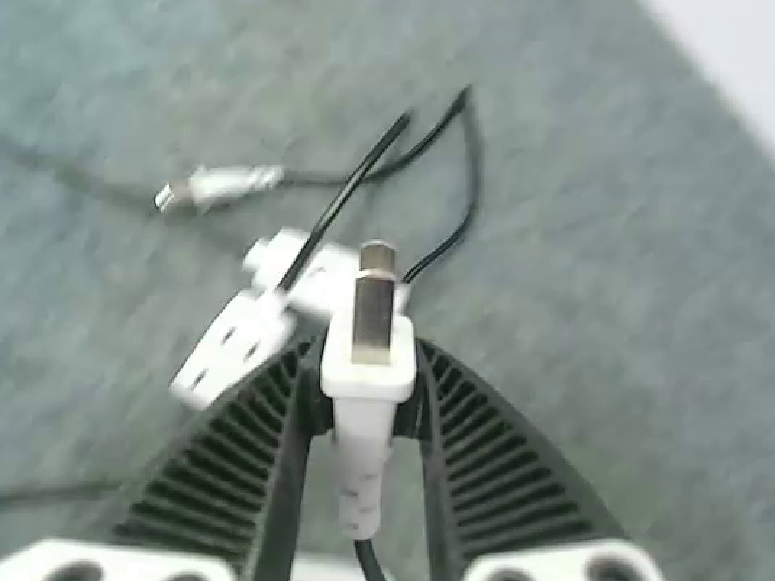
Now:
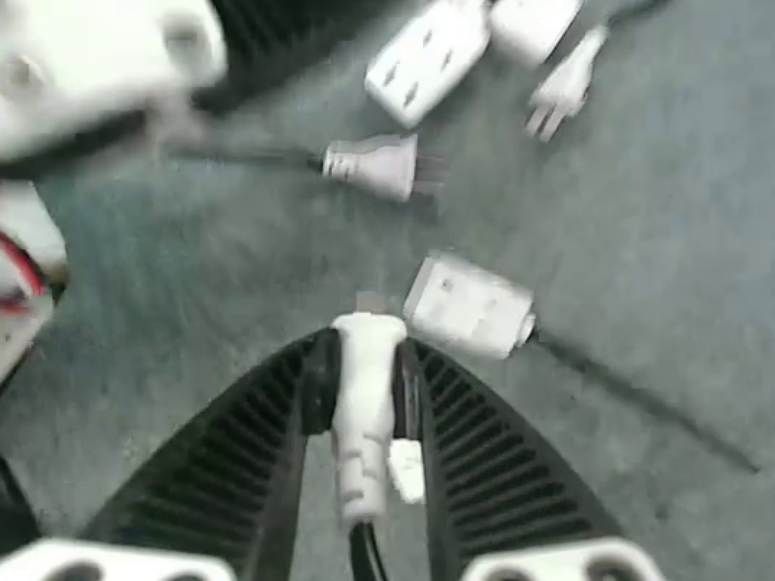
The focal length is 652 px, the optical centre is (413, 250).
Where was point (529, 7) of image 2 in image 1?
[326, 278]
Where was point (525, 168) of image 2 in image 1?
hidden
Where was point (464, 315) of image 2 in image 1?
out of view
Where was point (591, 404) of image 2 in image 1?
out of view
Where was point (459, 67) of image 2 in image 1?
[261, 358]
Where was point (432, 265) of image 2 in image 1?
hidden
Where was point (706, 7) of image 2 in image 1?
[499, 237]
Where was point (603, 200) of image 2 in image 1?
hidden
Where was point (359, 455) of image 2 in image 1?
moved
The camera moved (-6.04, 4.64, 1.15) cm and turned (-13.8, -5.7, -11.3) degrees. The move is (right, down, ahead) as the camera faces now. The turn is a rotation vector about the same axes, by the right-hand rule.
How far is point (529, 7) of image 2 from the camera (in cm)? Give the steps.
Match in image 1: (326, 278)
Lens distortion: small
Corrected for the turn = (326, 278) rotated by (13.8, 5.7, 11.3) degrees = (402, 109)
Disparity in x = 402 - 529 = -127 px
Pixels from centre = 402 - 413 = -11 px
Depth = (focal length * move right - pixels from centre * move ahead) / disparity = (652 * (-6.04) - (-11) * 1.15) / (-127) = (-3938.08 - (-12.65)) / (-127) = -3925.43 / (-127) = 30.9 cm
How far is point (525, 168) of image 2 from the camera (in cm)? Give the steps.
Match in image 1: hidden, so can't triangulate
Depth by eye ≈ 31.8 cm
